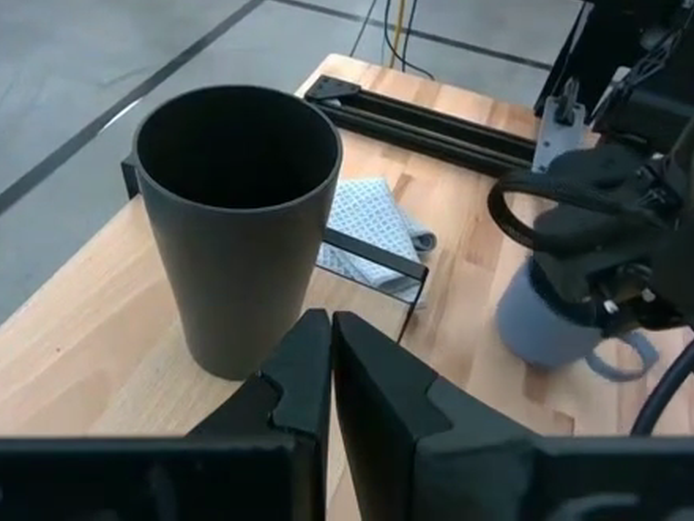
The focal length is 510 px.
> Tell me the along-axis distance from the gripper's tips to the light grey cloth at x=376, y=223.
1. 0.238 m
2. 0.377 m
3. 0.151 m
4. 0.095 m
2
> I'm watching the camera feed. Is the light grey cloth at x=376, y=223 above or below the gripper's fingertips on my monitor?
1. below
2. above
2
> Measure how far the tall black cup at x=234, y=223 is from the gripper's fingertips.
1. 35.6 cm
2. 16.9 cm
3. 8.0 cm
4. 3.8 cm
3
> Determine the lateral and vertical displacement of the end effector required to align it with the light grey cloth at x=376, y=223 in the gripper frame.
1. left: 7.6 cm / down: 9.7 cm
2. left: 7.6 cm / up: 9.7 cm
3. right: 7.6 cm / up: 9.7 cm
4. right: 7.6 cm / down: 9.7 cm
4
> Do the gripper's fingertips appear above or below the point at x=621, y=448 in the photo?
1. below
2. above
2
